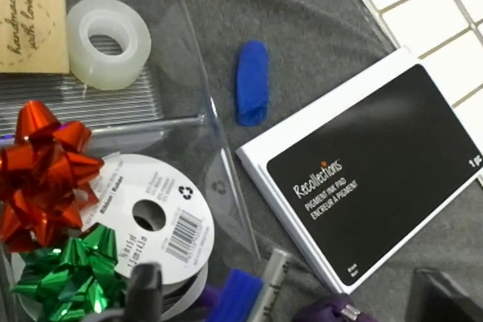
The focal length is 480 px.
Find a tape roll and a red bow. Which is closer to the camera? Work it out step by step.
Tape roll: at (114, 72), depth ≈ 29.5 cm
Red bow: at (42, 175), depth ≈ 21.2 cm
Comparison: 21.2 < 29.5
Answer: red bow
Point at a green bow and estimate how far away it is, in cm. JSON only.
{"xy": [75, 278], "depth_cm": 21.9}
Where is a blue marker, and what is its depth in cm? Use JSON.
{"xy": [228, 316], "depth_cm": 22.6}
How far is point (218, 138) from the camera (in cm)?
29.9
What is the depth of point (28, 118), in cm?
20.7
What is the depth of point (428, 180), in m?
0.370
